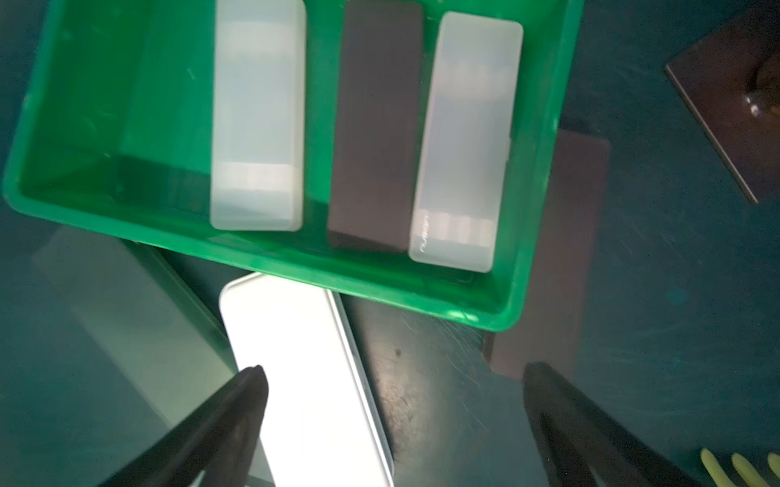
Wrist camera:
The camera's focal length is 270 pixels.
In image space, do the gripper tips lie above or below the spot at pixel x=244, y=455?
In the photo, the gripper tips are above the spot at pixel x=244, y=455.
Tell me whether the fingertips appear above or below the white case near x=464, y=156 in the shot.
In the shot, the fingertips are below the white case near x=464, y=156.
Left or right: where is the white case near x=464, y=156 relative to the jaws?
My answer: right.
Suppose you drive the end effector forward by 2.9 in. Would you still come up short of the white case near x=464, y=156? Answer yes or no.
Yes
